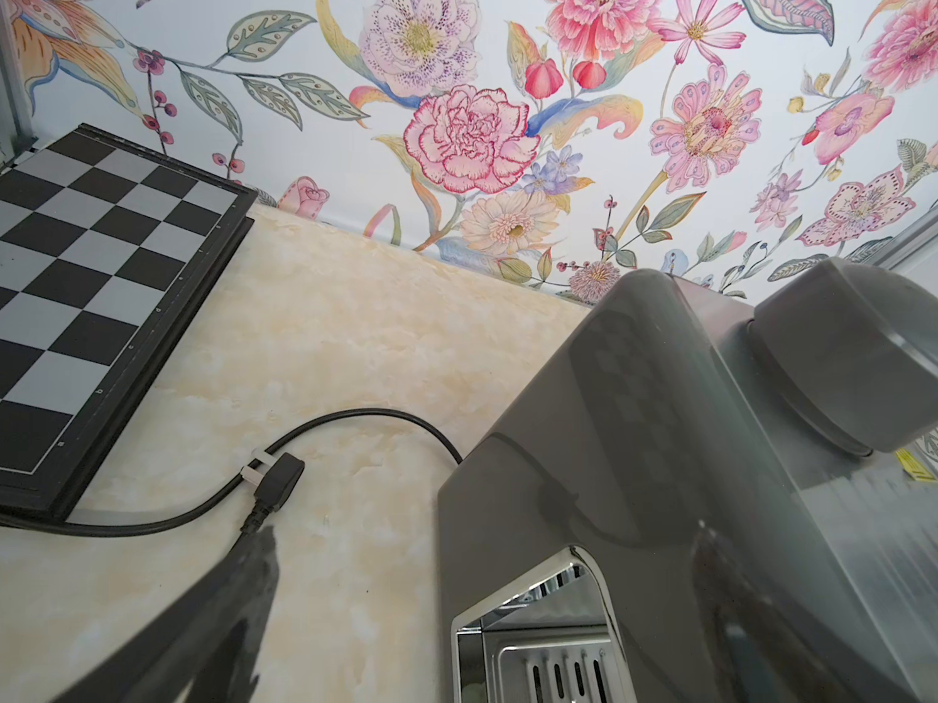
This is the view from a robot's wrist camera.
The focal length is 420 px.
Would the round grey knob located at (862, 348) have to move leftward in the picture to reach its centre? Format: JSON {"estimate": "yes"}
Suppose the image were accidentally flipped left-to-right. On which side of centre would the round grey knob then be, left or right? Format: JSON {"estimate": "left"}
